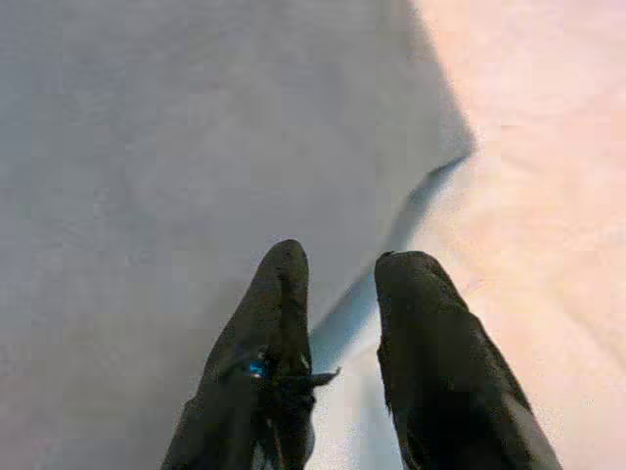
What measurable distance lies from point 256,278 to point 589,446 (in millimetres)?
176

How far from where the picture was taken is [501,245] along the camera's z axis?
24.0 centimetres

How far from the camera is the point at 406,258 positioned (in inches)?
3.32

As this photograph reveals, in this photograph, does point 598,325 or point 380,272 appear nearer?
point 380,272

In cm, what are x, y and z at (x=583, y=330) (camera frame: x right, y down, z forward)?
(13.5, 4.9, 19.7)

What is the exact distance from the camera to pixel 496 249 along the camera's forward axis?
23.9cm

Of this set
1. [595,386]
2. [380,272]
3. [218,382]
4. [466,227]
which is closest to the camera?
[218,382]

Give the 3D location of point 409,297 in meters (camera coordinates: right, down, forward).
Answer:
(0.018, 0.012, 0.073)

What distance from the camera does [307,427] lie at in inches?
2.91

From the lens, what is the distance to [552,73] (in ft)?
1.03

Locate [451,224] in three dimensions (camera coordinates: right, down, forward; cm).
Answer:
(9.1, -0.5, 25.8)

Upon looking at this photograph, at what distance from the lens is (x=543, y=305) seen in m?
0.21

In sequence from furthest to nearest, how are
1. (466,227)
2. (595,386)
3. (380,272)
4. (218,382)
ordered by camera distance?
(466,227)
(595,386)
(380,272)
(218,382)

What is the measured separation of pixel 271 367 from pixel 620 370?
0.19m

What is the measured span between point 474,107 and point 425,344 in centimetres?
30.0

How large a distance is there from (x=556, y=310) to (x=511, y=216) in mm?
67

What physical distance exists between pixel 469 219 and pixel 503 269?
0.04 meters

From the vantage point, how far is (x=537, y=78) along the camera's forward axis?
12.42 inches

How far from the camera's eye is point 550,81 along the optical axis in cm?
30.9

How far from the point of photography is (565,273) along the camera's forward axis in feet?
0.71

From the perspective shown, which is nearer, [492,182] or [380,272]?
[380,272]

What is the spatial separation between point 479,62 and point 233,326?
36.5 centimetres

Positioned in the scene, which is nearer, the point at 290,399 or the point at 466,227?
the point at 290,399
